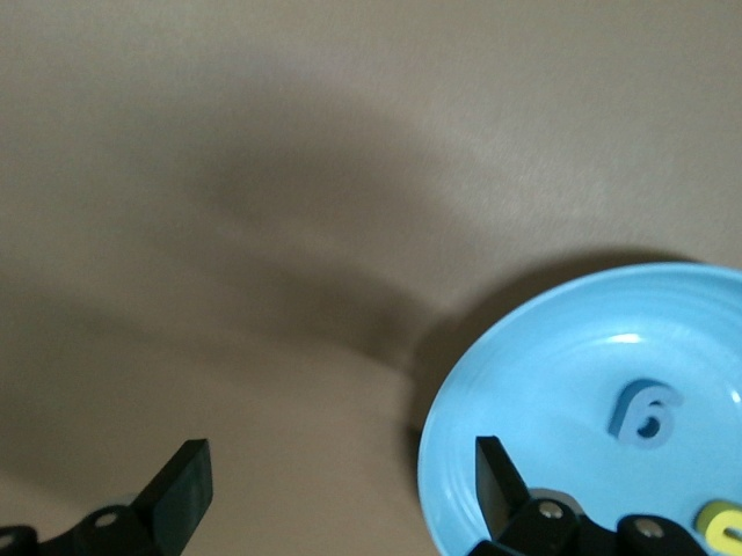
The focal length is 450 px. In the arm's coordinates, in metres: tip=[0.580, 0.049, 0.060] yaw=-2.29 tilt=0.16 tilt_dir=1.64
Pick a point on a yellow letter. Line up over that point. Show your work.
Yellow letter: pixel (721, 526)
Where the gripper would land: (364, 370)
Offset right in the image ≈ 0.173 m
Offset up in the image ≈ -0.070 m
Image right, in the arm's axes = (cos(yaw), sin(yaw)) = (cos(-2.29), sin(-2.29)) = (-0.659, -0.752)
Image up, in the arm's axes = (-sin(yaw), cos(yaw)) = (0.752, -0.659)
Move = offset right × image right + offset up × image up = 0.173 × (-0.659, -0.752) + (-0.070) × (0.752, -0.659) = (-0.167, -0.084) m
New position = tip + move = (0.580, 0.049) + (-0.167, -0.084) = (0.413, -0.035) m
Distance to move = √((-0.167)² + (-0.084)²) = 0.187 m
Already lined up (within 0.02 m)? 0.187 ≥ 0.02, so no
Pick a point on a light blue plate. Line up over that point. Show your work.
Light blue plate: pixel (545, 382)
Where the gripper would land: (364, 370)
Offset right in the image ≈ 0.087 m
Offset up in the image ≈ -0.001 m
Image right, in the arm's axes = (cos(yaw), sin(yaw)) = (cos(-2.29), sin(-2.29)) = (-0.659, -0.752)
Image up, in the arm's axes = (-sin(yaw), cos(yaw)) = (0.752, -0.659)
Move = offset right × image right + offset up × image up = 0.087 × (-0.659, -0.752) + (-0.001) × (0.752, -0.659) = (-0.058, -0.065) m
New position = tip + move = (0.580, 0.049) + (-0.058, -0.065) = (0.522, -0.016) m
Distance to move = √((-0.058)² + (-0.065)²) = 0.087 m
Already lined up (within 0.02 m)? 0.087 ≥ 0.02, so no
